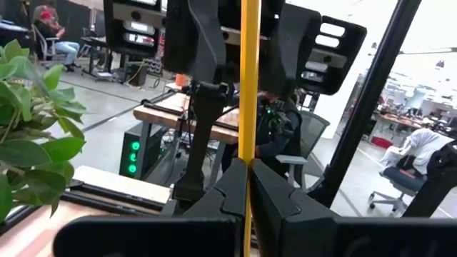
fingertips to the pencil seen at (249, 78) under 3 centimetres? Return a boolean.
False

